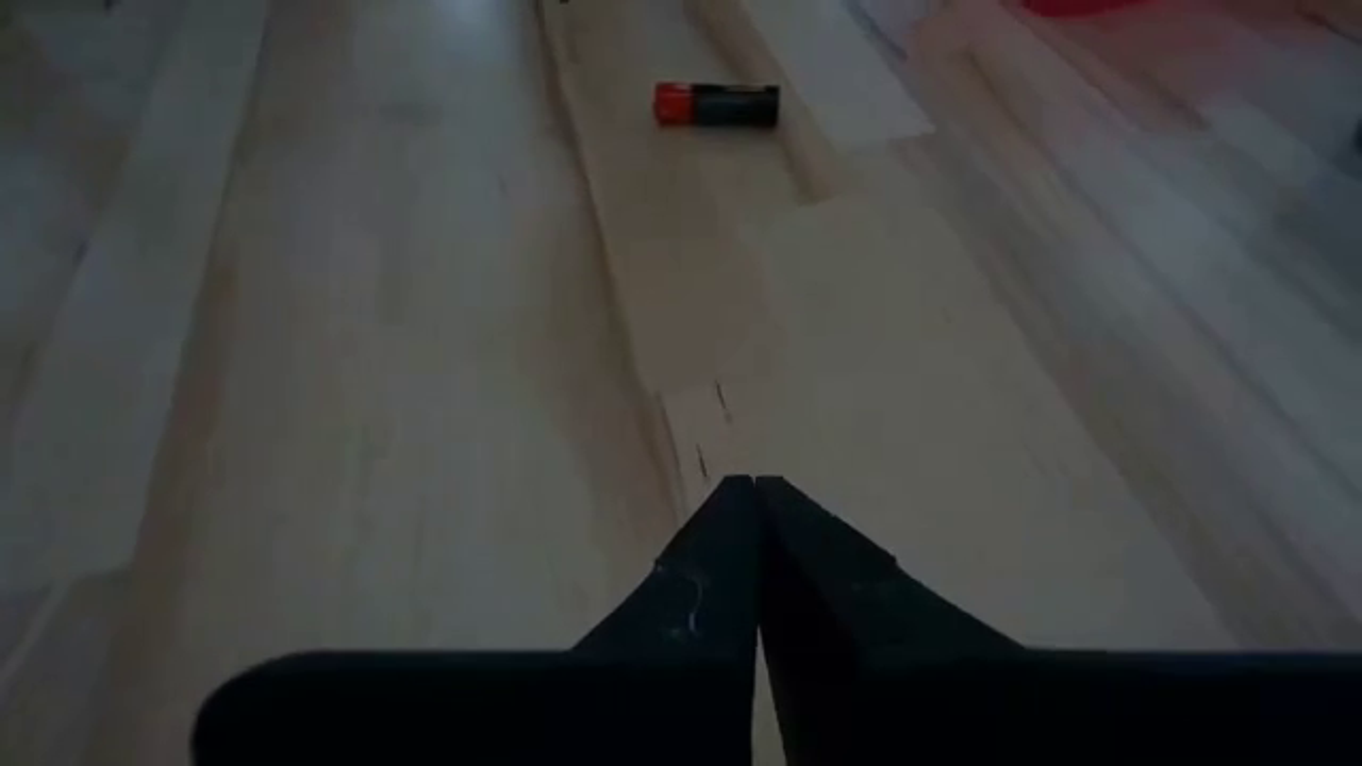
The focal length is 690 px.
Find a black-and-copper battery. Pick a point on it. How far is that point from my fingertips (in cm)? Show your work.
Where the fingertips would meet: pixel (754, 503), depth ~ 10.9 cm
Black-and-copper battery: pixel (688, 103), depth ~ 26.5 cm
Ahead = object depth - fingertip depth = 26.5 - 10.9 = 15.6 cm
Right of the fingertips ~ -1.0 cm
Down from the fingertips ~ -12.7 cm
Straight-line distance = sqrt(ahead**2 + right**2 + down**2) = sqrt(15.6**2 + (-1.0)**2 + (-12.7)**2) = 20.1 cm
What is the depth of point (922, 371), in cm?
19.6
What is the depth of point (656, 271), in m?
0.226
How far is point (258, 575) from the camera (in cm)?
17.0
